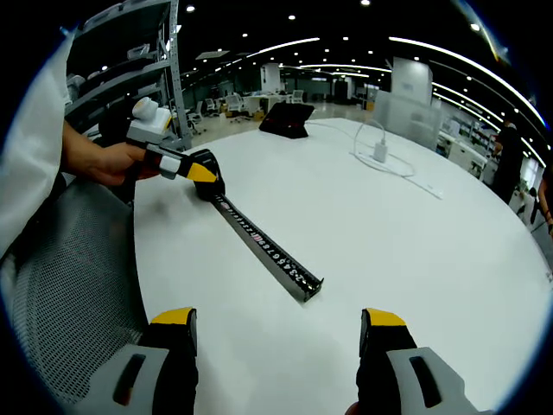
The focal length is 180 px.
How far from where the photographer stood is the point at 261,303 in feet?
0.562

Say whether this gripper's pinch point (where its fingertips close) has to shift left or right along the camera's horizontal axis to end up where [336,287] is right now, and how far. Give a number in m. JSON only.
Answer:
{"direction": "right", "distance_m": 0.058}

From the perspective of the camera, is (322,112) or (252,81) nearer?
(322,112)

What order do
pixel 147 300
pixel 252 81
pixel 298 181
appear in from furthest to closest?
1. pixel 252 81
2. pixel 298 181
3. pixel 147 300

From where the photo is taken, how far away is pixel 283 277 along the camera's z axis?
0.189 metres

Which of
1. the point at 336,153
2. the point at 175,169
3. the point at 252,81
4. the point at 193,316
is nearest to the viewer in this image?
the point at 193,316

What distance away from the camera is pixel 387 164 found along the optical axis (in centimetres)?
42.1

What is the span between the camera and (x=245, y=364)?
12.4cm

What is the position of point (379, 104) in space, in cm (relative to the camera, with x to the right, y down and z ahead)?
(64.7, -74.4, 87.4)

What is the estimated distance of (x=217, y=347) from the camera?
134 mm

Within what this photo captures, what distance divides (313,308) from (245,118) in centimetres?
419.7

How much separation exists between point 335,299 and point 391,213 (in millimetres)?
192

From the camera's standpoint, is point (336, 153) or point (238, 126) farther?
point (238, 126)

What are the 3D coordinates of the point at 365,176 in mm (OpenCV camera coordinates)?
(188, -94, 363)

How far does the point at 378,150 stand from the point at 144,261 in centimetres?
58.4

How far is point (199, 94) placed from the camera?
423.5 centimetres

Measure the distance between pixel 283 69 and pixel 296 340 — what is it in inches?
249.17

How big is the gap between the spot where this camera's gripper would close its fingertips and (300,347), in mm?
58

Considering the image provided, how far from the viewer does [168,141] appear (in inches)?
36.72

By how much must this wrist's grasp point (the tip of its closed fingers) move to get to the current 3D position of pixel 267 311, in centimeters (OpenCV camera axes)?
(-1.6, 2.9, 4.0)

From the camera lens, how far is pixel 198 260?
210 millimetres

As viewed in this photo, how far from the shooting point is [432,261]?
0.641ft

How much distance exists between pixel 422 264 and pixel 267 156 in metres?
0.398

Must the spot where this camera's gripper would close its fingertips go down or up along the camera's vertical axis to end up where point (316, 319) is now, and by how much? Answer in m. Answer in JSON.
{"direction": "down", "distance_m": 0.036}

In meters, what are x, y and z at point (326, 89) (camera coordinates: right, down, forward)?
(1.490, -4.136, 4.604)

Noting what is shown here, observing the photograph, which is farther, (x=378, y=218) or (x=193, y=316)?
(x=378, y=218)

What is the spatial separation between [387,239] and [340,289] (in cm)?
11.4
